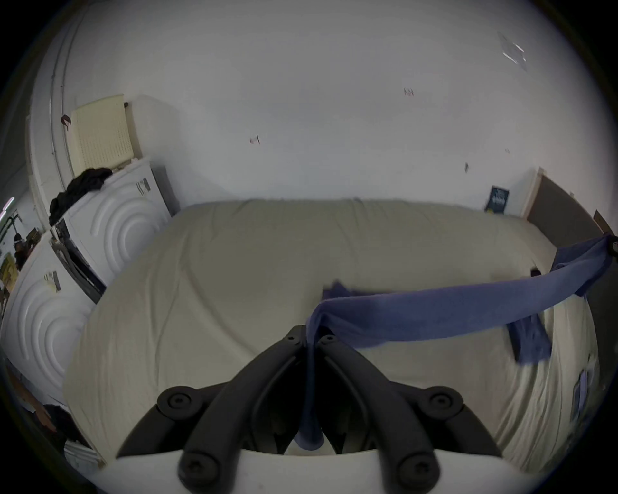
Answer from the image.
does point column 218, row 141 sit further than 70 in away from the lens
no
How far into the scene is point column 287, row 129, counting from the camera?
64.9 cm
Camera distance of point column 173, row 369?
23.8 cm
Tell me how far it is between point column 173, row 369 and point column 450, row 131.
115.9 cm
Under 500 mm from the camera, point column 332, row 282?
yes
